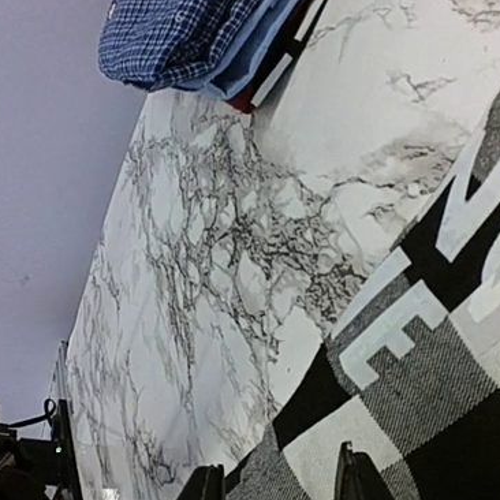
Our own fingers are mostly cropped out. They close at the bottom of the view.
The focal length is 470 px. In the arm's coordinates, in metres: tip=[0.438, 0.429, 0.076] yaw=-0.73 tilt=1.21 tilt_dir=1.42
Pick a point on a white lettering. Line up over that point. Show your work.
White lettering: at (493, 250)
Where the gripper would land: (400, 472)
Offset right in the image ≈ 0.038 m
Offset up in the image ≈ 0.052 m
Image right, in the arm's axes = (cos(yaw), sin(yaw)) = (cos(-0.73), sin(-0.73)) = (0.745, -0.667)
Image up, in the arm's axes = (-sin(yaw), cos(yaw)) = (0.667, 0.745)
Move = offset right · image right + offset up · image up = 0.038 · (0.745, -0.667) + 0.052 · (0.667, 0.745) = (0.063, 0.013) m
Goal = tip + move = (0.438, 0.429) + (0.063, 0.013) = (0.501, 0.442) m
Length of the move = √(0.063² + 0.013²) = 0.064 m
Lined up before the move (within 0.02 m)? 0.064 ≥ 0.02, so no
